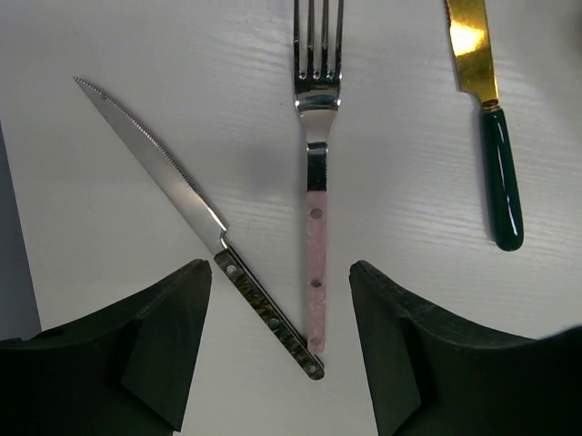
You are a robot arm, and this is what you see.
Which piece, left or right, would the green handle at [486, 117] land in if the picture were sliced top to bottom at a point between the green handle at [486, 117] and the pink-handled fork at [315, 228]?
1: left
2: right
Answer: 2
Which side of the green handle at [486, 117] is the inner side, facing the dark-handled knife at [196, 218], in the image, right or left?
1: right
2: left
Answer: 2
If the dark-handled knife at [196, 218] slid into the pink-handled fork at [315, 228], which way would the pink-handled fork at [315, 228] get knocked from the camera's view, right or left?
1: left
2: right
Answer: 2
